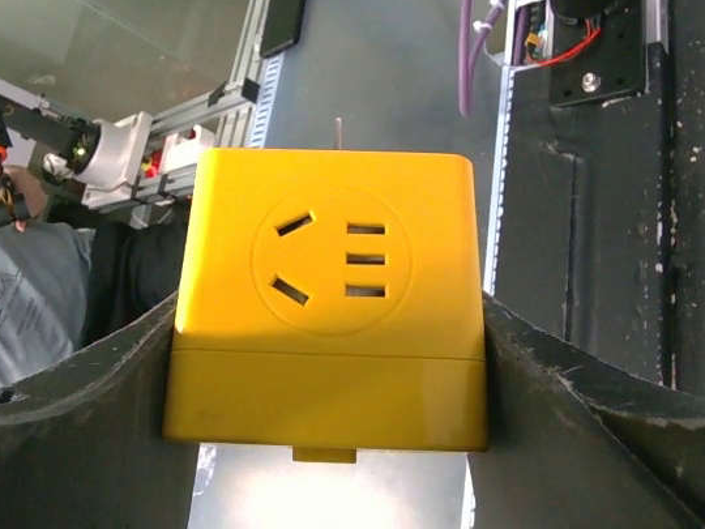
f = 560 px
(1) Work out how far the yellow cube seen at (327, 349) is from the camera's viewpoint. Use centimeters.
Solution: 10.0 centimeters
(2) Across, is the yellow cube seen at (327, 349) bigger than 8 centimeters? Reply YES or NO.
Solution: NO
